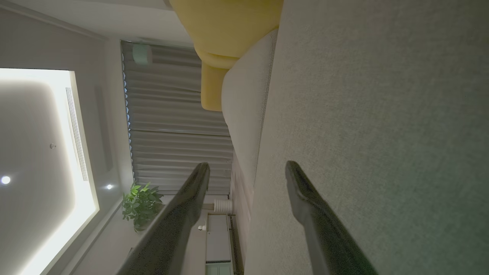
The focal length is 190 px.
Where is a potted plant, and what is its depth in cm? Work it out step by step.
Pixel: (141, 204)
Edge pixels: (130, 219), (153, 187)
Span in the image = sqrt((153 - 130)^2 + (219 - 187)^2) = 39 px
Real span: about 66.1 cm
Distance = focal length * real span / span in the image = 190 * 66.1 / 39 = 322.0 cm
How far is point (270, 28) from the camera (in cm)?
58.4
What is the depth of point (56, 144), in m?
2.365
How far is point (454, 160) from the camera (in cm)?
8.7
